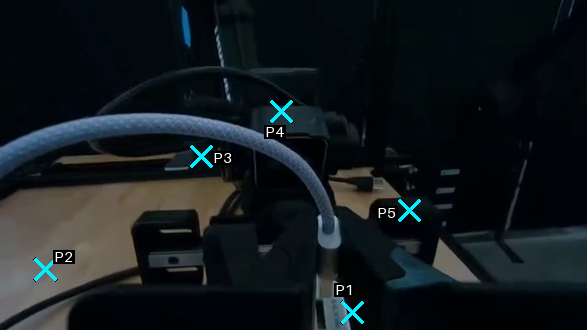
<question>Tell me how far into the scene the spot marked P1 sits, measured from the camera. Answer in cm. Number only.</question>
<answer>7.6</answer>
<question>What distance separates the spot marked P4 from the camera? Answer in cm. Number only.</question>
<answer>18.8</answer>
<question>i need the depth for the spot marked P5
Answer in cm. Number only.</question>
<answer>18.5</answer>
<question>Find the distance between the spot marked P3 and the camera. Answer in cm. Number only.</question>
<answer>62.1</answer>
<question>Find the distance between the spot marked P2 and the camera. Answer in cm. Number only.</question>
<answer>36.3</answer>
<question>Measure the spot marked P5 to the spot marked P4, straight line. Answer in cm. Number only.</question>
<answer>10.2</answer>
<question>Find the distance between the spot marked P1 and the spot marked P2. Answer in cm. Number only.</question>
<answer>44.1</answer>
